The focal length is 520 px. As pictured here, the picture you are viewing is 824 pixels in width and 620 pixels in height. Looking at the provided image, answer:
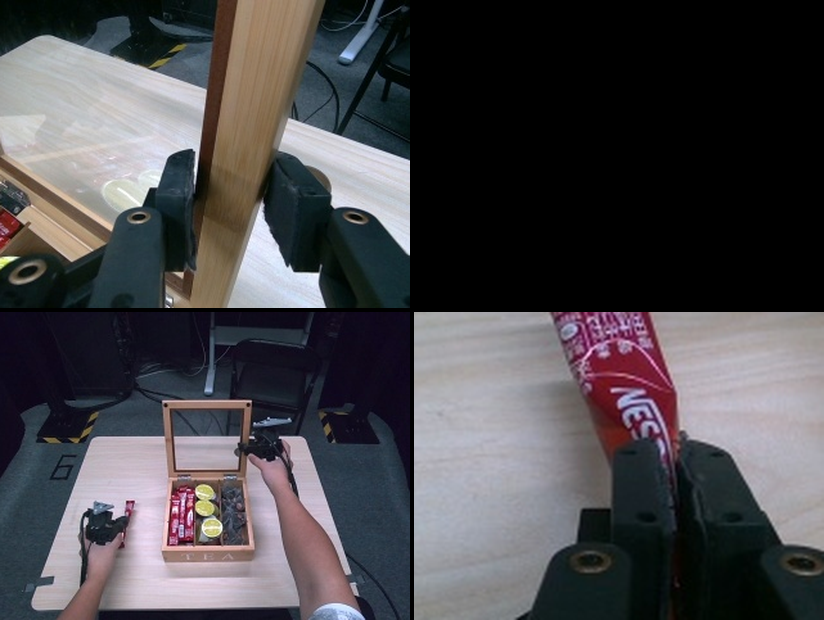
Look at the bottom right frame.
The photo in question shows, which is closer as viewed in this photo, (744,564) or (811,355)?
(744,564)

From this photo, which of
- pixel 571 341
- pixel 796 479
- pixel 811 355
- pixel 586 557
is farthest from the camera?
pixel 811 355

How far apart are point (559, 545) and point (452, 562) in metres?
0.026

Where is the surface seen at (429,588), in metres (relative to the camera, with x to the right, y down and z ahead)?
(-0.044, 0.028, 0.120)

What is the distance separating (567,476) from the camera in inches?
5.41

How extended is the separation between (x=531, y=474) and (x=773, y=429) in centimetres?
7.2

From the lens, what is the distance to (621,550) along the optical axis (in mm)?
73

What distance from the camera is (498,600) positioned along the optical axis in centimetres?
12.0

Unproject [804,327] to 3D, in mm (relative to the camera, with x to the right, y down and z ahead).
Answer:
(64, -48, 175)

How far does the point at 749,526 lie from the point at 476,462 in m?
0.083

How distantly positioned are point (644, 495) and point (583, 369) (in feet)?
0.127

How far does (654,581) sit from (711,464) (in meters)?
0.026

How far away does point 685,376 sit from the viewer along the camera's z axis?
158 mm

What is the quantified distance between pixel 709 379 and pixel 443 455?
0.266ft

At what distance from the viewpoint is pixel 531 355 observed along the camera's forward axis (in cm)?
15.5

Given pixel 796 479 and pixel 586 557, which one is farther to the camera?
pixel 796 479

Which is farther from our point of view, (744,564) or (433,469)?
(433,469)

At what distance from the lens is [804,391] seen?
0.529 ft

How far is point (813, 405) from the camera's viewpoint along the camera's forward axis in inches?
6.26

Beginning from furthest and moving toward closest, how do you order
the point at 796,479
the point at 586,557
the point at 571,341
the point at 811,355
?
the point at 811,355
the point at 796,479
the point at 571,341
the point at 586,557

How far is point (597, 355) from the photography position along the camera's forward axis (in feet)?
0.368

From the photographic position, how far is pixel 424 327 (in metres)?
0.155

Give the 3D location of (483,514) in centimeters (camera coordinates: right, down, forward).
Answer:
(-3.4, 1.2, 13.0)
